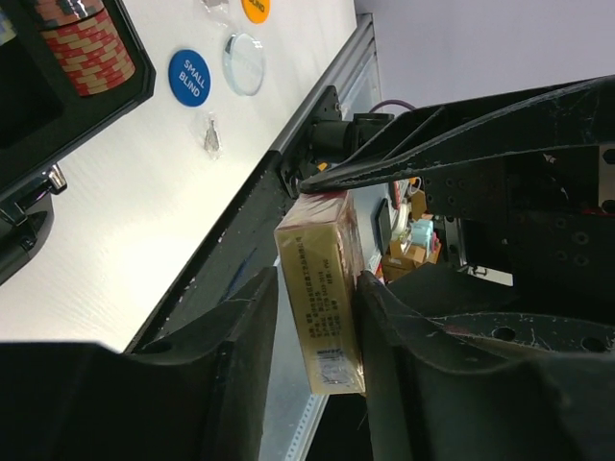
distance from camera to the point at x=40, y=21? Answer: approximately 7.1 inches
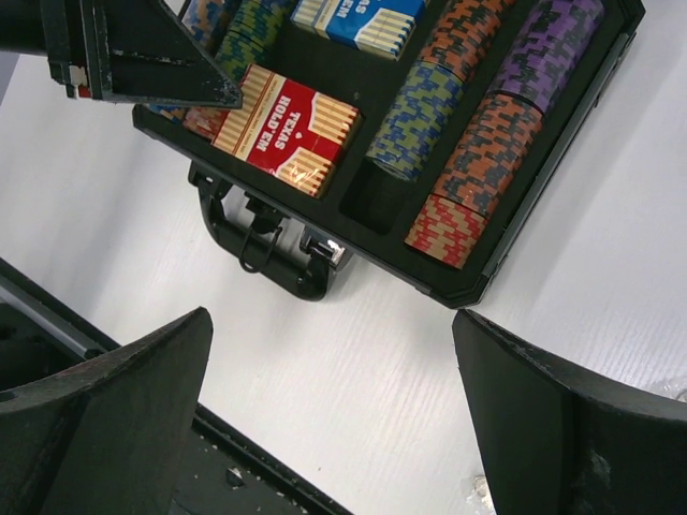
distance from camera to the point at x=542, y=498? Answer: approximately 3.4 inches
